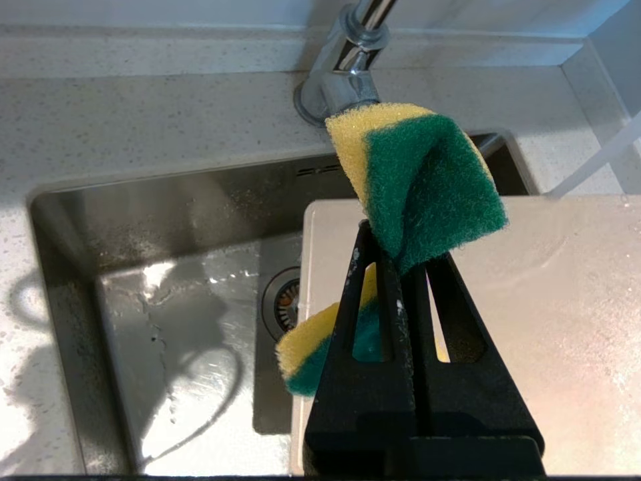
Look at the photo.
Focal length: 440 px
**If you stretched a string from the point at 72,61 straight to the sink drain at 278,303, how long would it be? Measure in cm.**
35.8 cm

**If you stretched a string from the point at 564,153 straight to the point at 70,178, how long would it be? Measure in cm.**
60.7 cm

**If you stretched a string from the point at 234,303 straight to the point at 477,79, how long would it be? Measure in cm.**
45.2 cm

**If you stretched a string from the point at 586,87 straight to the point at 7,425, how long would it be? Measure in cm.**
78.4 cm

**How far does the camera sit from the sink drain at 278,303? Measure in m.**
0.606 m

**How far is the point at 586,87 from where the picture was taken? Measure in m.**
0.641 m

